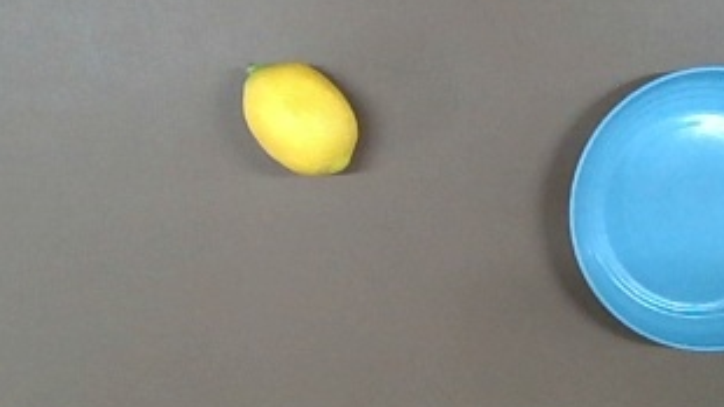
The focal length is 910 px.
Q1. On a crowded shelf, which would be easier to squeeze into a gap, the lemon or the plate at <713, 202>?
A1. The lemon.

Q2. After setting the jaws for the plate at <713, 202> and then reaching for the lemon, is the jaw gap too wide or too narrow?
A2. Too wide.

